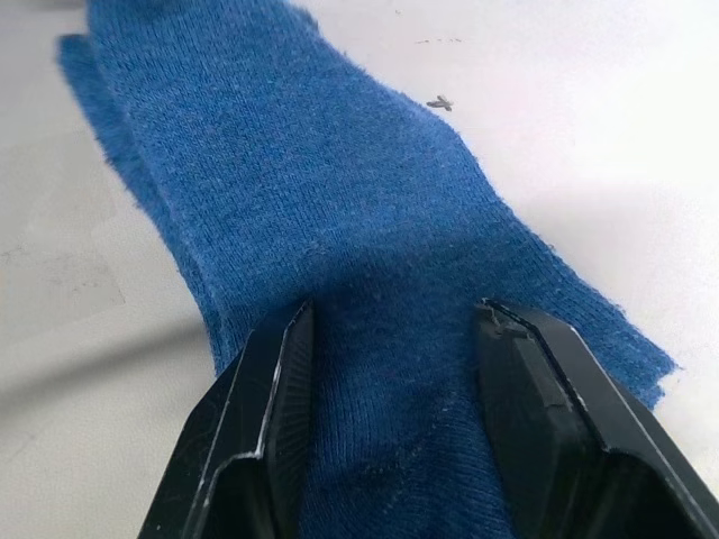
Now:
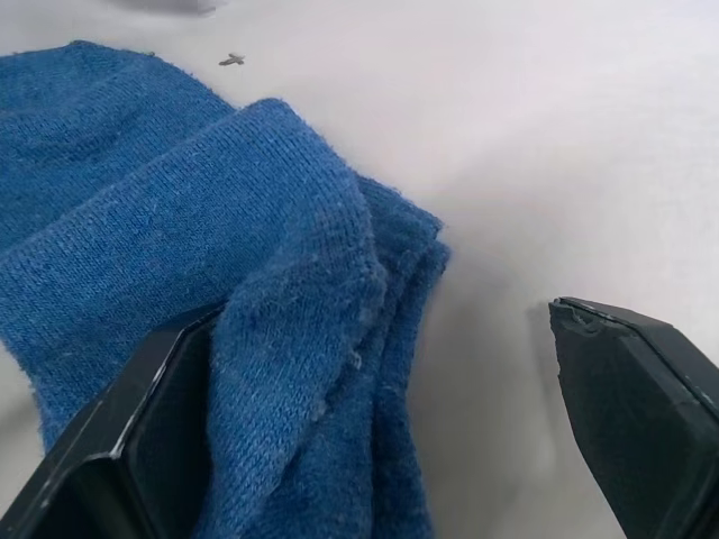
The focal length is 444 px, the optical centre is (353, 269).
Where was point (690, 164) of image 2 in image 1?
out of view
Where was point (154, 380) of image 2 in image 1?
on the gripper
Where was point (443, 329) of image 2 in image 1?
hidden
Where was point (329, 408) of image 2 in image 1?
on the gripper
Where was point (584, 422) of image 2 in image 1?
on the gripper
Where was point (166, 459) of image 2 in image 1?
on the gripper
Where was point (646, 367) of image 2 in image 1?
on the gripper
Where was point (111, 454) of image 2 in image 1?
on the gripper
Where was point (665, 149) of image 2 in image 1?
out of view
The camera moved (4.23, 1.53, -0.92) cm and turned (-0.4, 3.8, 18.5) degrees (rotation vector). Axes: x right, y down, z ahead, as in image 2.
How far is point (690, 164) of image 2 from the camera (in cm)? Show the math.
Same point in image 1: out of view, so can't triangulate
Depth ≈ 12.2 cm
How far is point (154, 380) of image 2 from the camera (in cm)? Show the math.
Same point in image 1: it moves with the camera, so can't triangulate
Depth ≈ 6.5 cm
